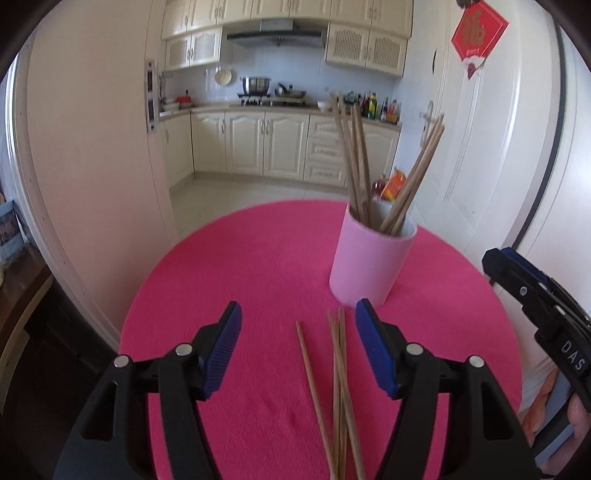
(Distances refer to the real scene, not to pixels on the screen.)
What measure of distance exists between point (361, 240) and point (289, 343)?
126 mm

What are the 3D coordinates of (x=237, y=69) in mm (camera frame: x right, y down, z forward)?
(-681, -2032, 1941)

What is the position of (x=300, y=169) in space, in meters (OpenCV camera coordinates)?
(0.034, -0.762, 2.136)

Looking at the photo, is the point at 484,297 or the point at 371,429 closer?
the point at 371,429

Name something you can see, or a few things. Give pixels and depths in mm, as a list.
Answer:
- pink cup (369, 262): 223 mm
- round pink table (239, 265): 301 mm

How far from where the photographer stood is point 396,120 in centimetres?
176.3

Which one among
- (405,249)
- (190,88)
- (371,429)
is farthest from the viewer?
(190,88)

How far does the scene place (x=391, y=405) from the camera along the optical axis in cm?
16.5

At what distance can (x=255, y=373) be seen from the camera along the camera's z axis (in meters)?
0.188

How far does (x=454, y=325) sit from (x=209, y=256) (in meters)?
0.357

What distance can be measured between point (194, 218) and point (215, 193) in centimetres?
45.1

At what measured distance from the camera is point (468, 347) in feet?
0.691

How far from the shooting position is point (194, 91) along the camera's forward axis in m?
2.125

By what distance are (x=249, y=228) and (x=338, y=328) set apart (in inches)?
8.72

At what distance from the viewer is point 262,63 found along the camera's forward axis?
187.5cm

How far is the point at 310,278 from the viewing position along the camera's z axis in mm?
295

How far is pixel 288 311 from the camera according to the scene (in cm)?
25.0

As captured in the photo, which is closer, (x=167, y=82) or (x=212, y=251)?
(x=212, y=251)
